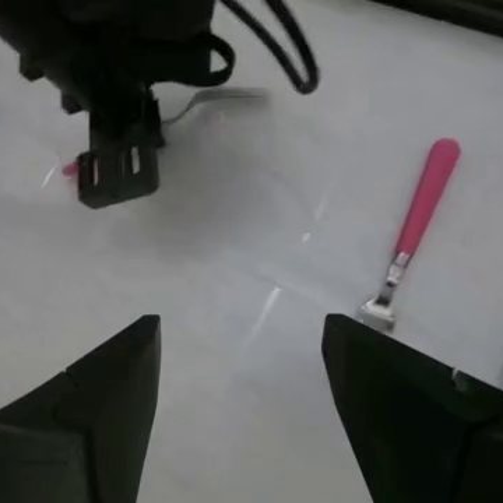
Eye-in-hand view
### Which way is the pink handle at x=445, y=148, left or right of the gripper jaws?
right

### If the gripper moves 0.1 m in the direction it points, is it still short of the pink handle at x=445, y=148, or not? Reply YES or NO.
YES

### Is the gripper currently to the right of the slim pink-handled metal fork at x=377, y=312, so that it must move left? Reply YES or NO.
NO

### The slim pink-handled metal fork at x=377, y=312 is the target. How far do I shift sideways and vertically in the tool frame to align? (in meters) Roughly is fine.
right by 0.12, down by 0.09

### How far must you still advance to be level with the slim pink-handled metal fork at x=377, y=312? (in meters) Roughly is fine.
0.19

